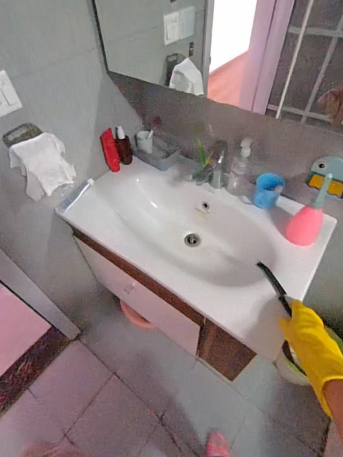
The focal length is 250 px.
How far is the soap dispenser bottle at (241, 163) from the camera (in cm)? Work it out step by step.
Edge pixels: (244, 138), (235, 196)
Real size ≈ 19.4 cm
Size in the image = sqrt((244 - 235)^2 + (196 - 138)^2) = 59 px
Distance = focal length * real size / size in the image = 250 * 19.4 / 59 = 82.2 cm
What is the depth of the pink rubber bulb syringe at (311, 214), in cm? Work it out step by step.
Edge pixels: (331, 174), (295, 245)
Real size ≈ 21.7 cm
Size in the image = sqrt((331 - 295)^2 + (245 - 174)^2) = 80 px
Distance = focal length * real size / size in the image = 250 * 21.7 / 80 = 67.8 cm
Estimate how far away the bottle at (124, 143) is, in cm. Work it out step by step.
Edge pixels: (118, 125), (128, 165)
Real size ≈ 16.1 cm
Size in the image = sqrt((128 - 118)^2 + (165 - 125)^2) = 41 px
Distance = focal length * real size / size in the image = 250 * 16.1 / 41 = 98.2 cm
